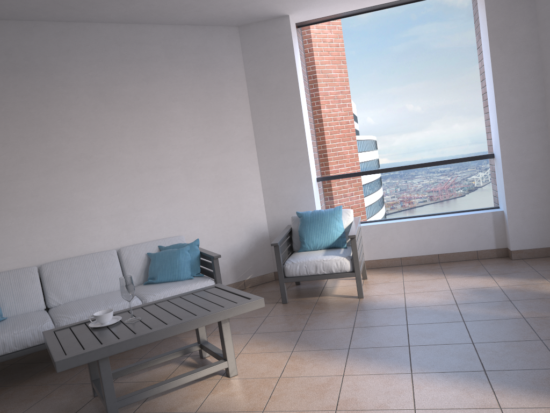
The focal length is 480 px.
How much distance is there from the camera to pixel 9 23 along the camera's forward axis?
13.7 ft

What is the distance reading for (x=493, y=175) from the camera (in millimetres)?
5188

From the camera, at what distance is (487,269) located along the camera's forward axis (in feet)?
15.5

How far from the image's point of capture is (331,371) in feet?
9.72

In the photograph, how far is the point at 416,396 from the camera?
8.26 feet

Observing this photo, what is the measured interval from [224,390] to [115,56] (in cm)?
333

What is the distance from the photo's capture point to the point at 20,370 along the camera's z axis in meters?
3.79

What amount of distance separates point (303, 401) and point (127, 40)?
3763 mm

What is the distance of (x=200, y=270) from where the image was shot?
14.5ft

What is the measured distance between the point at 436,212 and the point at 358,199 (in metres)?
0.88

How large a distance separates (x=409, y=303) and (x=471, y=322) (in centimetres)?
68

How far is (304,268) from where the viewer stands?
4.47m

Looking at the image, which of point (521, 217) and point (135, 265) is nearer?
point (135, 265)

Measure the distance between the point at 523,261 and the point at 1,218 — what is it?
16.2 feet

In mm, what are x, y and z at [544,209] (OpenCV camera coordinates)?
(2713, 30, 4789)

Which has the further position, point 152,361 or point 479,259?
point 479,259

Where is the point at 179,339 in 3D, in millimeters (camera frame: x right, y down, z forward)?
(-794, 1107, 3968)

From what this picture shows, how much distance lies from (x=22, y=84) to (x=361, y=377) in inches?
147

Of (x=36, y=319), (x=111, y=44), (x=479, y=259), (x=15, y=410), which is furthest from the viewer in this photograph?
(x=479, y=259)

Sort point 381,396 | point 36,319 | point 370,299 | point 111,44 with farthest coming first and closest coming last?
point 111,44 → point 370,299 → point 36,319 → point 381,396

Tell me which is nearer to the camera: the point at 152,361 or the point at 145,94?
the point at 152,361

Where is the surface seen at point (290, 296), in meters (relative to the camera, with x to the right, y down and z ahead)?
(0.16, 0.90, 4.79)

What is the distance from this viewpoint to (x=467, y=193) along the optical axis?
5274 millimetres
